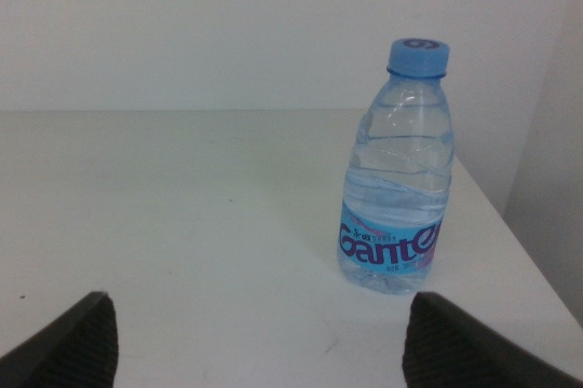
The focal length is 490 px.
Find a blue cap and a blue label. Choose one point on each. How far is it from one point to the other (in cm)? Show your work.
Blue cap: pixel (418, 58), depth ≈ 26.1 cm
Blue label: pixel (392, 251), depth ≈ 31.4 cm
Difference across the image ≈ 10.9 cm
Depth difference = 31.4 − 26.1 = 5.3 cm
Straight-line distance = √(difference across the image² + depth difference²) = √(10.9² + 5.3²) = 12.1 cm
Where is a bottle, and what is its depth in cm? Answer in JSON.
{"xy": [400, 167], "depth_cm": 29.0}
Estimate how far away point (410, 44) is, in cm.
26.9
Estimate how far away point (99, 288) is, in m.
0.350
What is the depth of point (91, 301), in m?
0.108
